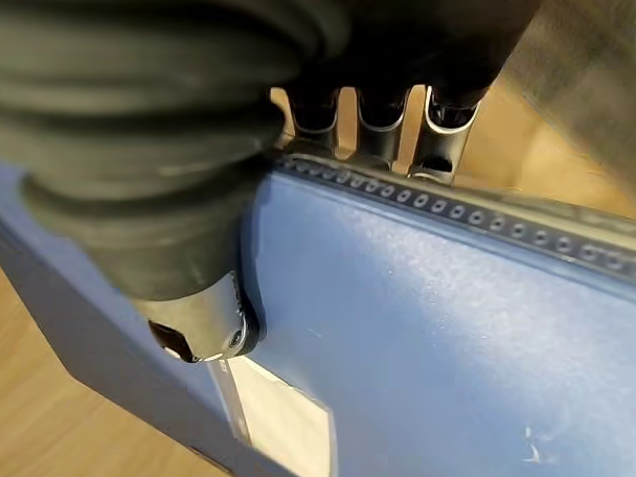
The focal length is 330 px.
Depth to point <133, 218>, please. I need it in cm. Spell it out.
six centimetres
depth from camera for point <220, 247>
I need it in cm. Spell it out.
eight centimetres
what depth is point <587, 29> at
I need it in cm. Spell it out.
fifty centimetres
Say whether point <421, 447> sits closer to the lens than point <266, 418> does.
yep
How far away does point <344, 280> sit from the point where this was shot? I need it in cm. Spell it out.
eight centimetres
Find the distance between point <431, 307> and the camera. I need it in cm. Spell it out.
seven centimetres
